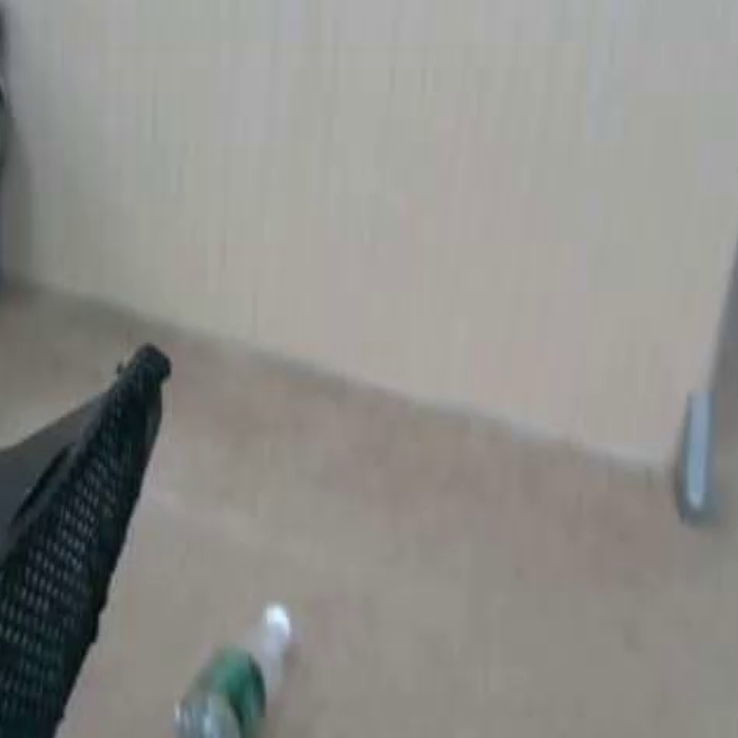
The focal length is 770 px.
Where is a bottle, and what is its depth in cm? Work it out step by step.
Location: (219, 715)
Edges: (201, 674), (263, 713)
Span in the image = sqrt((263 - 201)**2 + (713 - 674)**2) = 73 px
Actual span ~ 5.8 cm
Distance = focal length * actual span / span in the image = 770 * 5.8 / 73 = 61.2 cm
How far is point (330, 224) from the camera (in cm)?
122.7
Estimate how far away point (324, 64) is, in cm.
116.3
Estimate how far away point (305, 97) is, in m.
1.18
